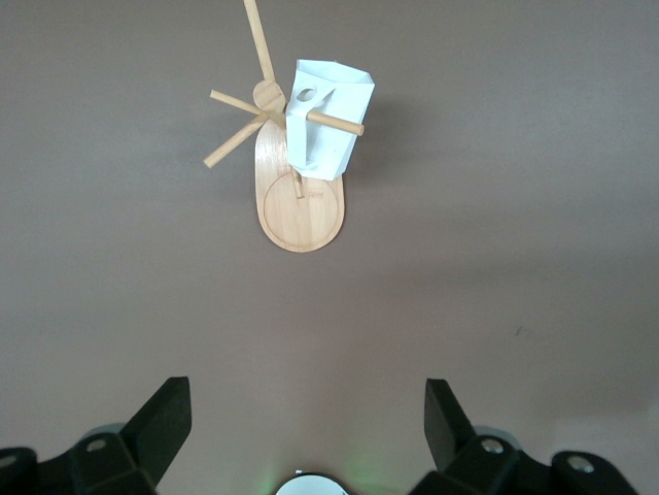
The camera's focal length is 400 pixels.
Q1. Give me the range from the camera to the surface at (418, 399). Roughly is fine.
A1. Estimated at 71 cm.

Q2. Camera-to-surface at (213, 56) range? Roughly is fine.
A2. The surface at (213, 56) sits about 60 cm away.

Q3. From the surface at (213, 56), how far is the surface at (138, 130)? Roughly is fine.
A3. Approximately 16 cm.

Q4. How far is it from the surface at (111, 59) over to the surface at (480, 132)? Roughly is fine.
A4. The distance is about 58 cm.

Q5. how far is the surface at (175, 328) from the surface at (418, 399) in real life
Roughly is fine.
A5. Best guess: 44 cm.

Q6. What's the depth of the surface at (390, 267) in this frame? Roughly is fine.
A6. Maybe 66 cm.

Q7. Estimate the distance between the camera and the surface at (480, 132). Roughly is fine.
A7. Somewhere near 62 cm.

